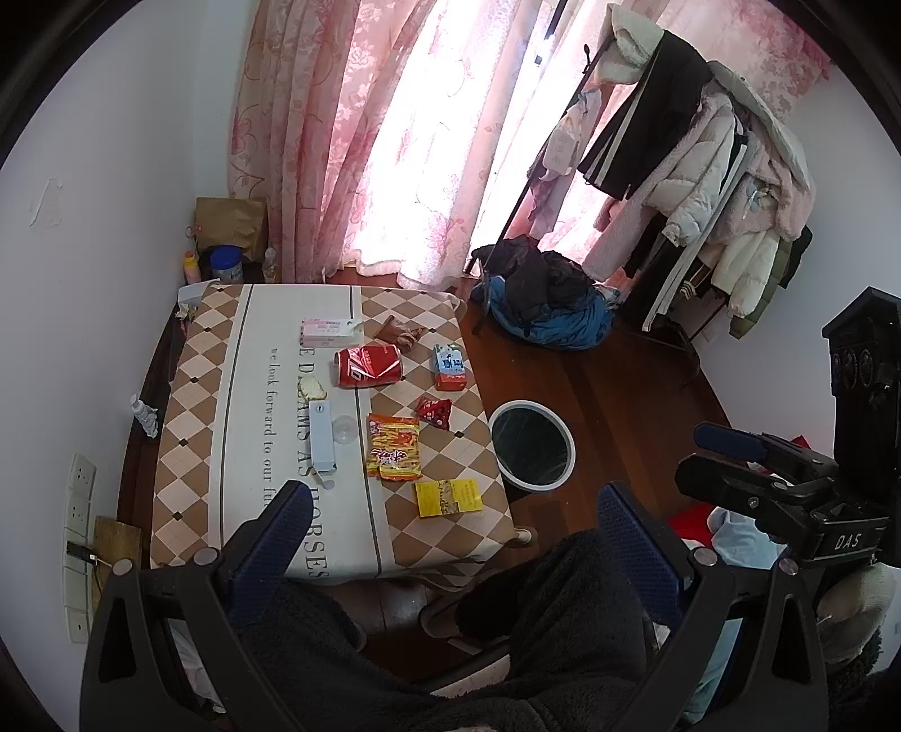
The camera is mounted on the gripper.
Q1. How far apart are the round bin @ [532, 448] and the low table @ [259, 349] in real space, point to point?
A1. 73.9 centimetres

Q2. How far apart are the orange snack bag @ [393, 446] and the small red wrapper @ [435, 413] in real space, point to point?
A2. 8.9 centimetres

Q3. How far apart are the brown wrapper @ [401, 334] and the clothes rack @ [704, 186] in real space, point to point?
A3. 103.3 centimetres

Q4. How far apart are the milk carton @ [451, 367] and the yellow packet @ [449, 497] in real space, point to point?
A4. 22.7 centimetres

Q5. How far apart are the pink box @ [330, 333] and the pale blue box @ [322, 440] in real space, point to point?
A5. 20.0 centimetres

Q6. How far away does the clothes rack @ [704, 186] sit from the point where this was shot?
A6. 73.6 centimetres

